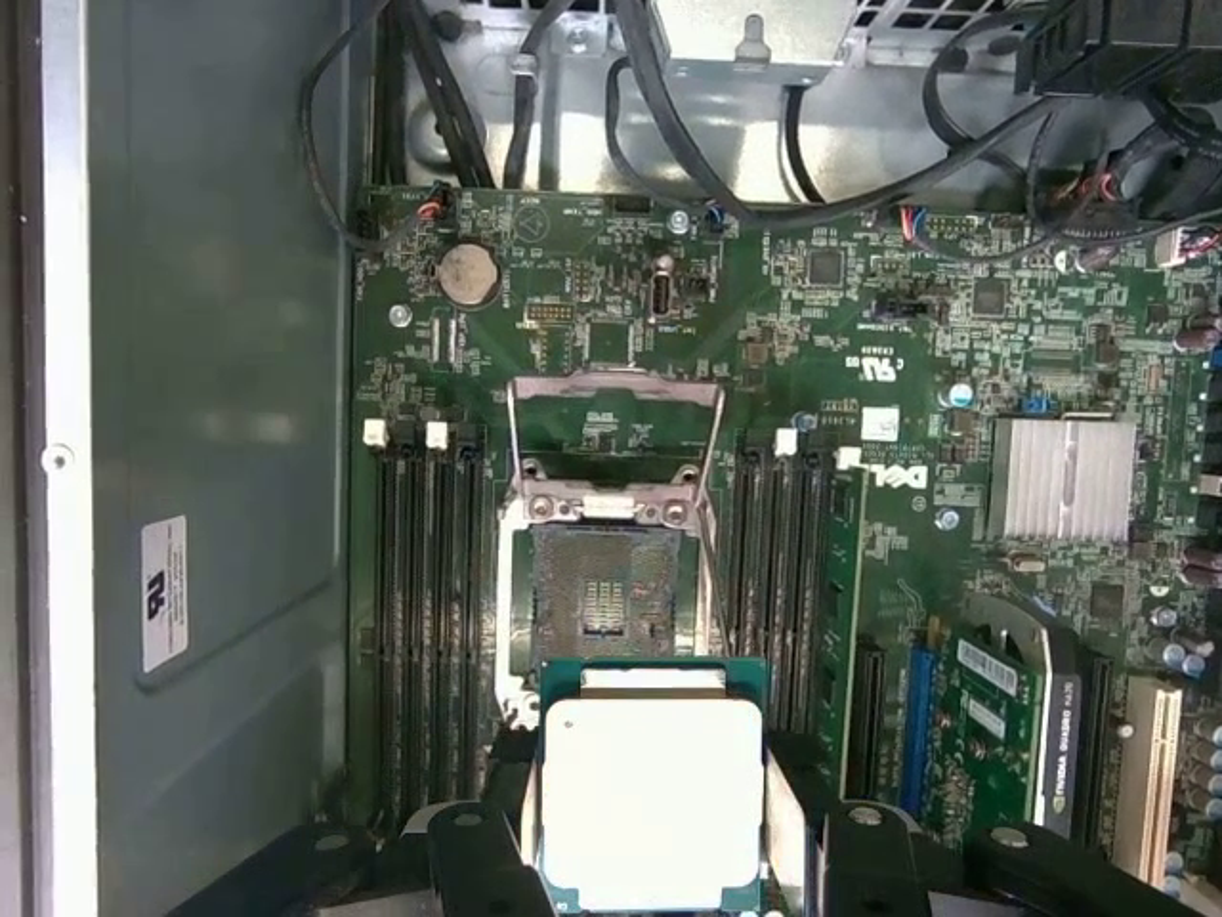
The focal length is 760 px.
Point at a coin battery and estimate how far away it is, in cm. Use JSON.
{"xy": [466, 270], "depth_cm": 25.6}
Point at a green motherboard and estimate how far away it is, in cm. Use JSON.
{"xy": [917, 383], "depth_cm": 26.7}
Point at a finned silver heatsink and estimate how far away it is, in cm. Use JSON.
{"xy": [1068, 478], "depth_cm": 25.9}
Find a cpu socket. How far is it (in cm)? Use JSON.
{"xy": [610, 602], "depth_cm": 26.7}
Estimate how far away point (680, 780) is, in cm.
14.8
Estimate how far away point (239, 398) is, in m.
0.187
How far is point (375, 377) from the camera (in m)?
0.265
